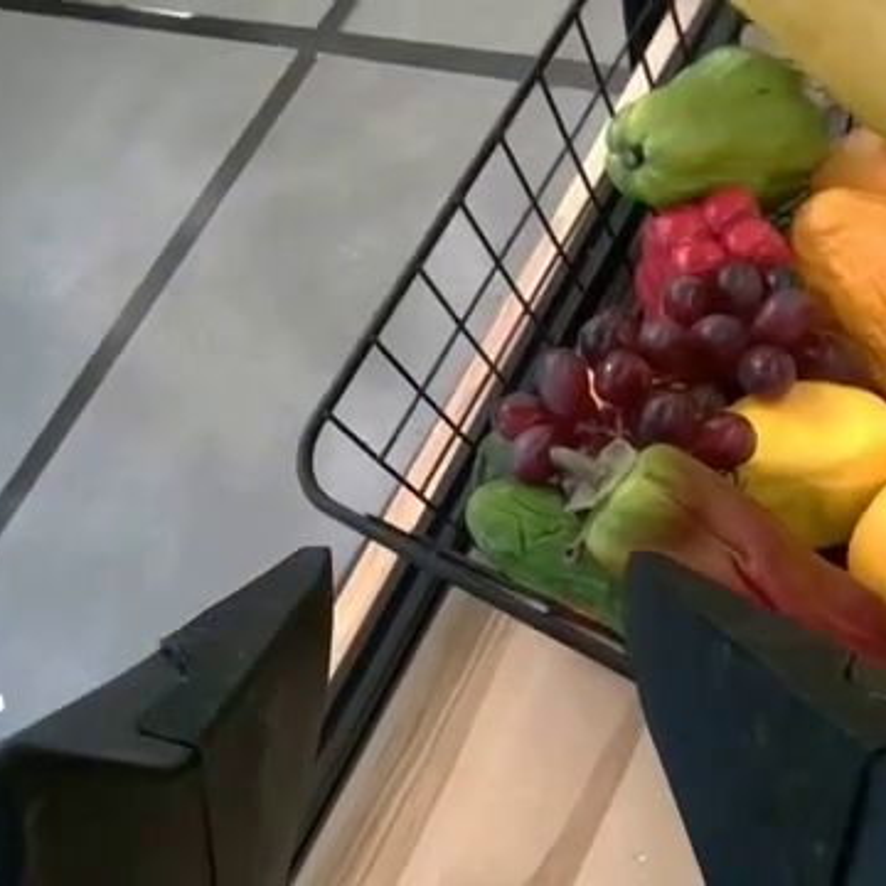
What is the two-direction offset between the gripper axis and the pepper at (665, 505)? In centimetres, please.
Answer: right by 5.1 cm, down by 2.6 cm
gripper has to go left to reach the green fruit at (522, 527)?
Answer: no
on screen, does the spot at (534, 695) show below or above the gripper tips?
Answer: below
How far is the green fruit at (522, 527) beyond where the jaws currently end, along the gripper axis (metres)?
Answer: ~0.134 m
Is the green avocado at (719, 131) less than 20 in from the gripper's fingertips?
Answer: yes
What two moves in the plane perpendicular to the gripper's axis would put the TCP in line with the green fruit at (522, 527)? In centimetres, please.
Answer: right by 2.2 cm, down by 5.4 cm
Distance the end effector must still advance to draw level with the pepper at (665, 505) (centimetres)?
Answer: ~8.8 cm
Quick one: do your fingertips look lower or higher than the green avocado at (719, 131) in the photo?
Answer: lower
